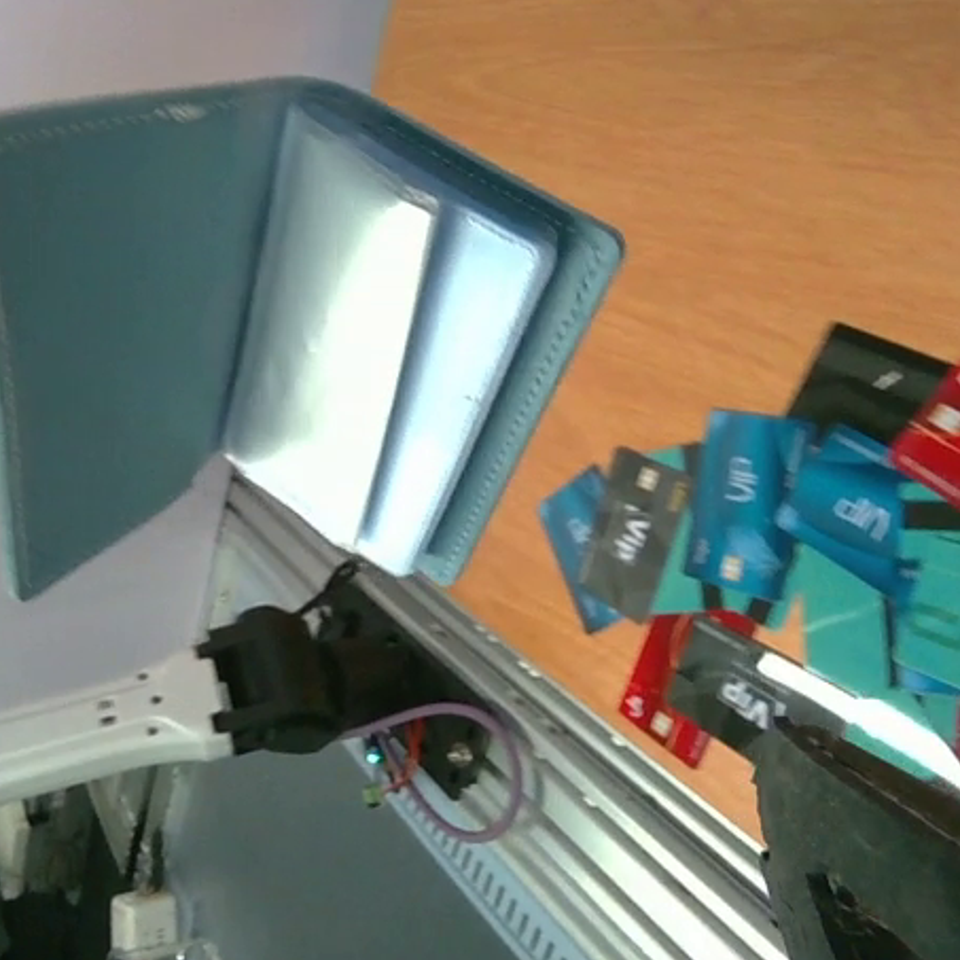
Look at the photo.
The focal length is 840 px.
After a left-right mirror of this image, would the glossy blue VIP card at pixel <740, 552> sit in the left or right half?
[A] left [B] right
[A] left

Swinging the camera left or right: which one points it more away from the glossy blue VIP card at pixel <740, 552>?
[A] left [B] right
[A] left

